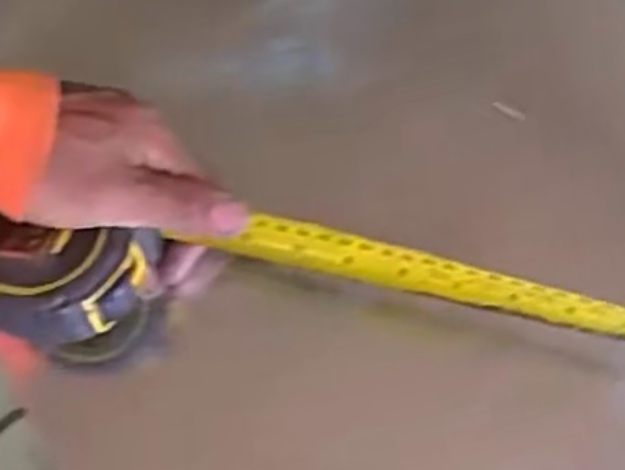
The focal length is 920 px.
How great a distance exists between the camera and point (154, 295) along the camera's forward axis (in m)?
0.467

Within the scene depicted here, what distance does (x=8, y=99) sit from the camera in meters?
0.390

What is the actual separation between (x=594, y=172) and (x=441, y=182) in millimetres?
82

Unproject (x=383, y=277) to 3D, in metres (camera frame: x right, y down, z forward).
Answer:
(0.033, 0.019, 0.420)

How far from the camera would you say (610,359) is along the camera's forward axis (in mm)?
439

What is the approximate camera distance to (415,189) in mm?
498

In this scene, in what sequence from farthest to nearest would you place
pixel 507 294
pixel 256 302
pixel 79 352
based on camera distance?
pixel 256 302
pixel 79 352
pixel 507 294

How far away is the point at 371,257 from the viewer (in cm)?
41.7

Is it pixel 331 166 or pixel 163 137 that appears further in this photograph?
pixel 331 166

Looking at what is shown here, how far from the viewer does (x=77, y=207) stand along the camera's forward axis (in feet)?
1.322

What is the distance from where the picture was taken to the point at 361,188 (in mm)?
500

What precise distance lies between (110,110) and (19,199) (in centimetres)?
5.3

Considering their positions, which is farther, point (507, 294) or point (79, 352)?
point (79, 352)

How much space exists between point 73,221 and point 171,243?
52 millimetres

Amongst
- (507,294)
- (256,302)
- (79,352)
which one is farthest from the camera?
(256,302)

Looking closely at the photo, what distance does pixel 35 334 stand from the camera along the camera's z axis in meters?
0.411

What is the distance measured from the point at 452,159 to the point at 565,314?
0.132 metres

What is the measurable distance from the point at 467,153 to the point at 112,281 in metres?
0.206

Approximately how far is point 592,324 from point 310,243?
0.430 ft

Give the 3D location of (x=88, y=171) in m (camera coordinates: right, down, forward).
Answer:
(-0.094, -0.027, 0.394)

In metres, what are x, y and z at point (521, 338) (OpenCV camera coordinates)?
(0.103, 0.051, 0.451)

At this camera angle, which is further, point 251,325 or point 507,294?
point 251,325

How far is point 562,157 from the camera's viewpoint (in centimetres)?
48.5
